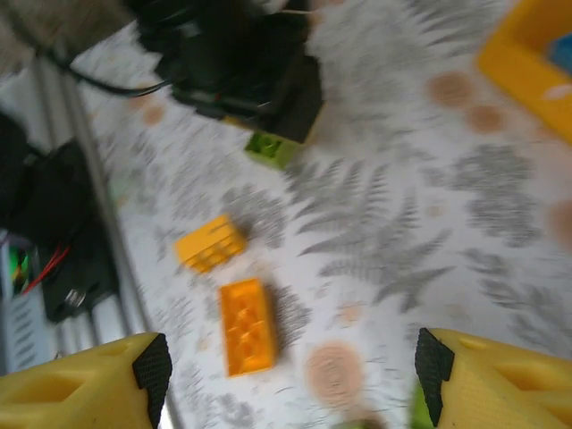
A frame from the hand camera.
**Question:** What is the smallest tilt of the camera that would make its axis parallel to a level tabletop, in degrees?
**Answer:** 62

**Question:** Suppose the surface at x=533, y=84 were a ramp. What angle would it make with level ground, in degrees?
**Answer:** 48

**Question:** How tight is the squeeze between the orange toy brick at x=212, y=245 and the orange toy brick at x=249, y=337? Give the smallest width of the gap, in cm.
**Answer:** 2.4

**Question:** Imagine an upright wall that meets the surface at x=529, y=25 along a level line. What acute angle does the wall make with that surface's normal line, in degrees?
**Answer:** 87

